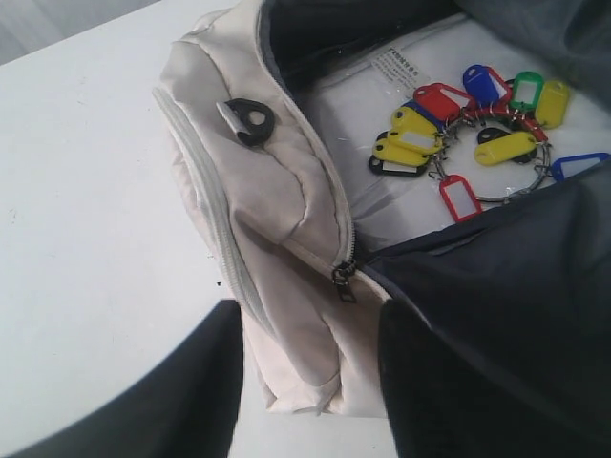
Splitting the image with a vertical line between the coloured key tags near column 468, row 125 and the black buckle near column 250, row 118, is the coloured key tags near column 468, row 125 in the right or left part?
Right.
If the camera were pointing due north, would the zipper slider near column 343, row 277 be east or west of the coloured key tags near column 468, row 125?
West.
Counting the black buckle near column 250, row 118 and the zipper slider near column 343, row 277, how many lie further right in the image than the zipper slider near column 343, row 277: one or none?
None.
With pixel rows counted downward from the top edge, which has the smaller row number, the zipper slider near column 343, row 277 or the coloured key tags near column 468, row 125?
The coloured key tags.
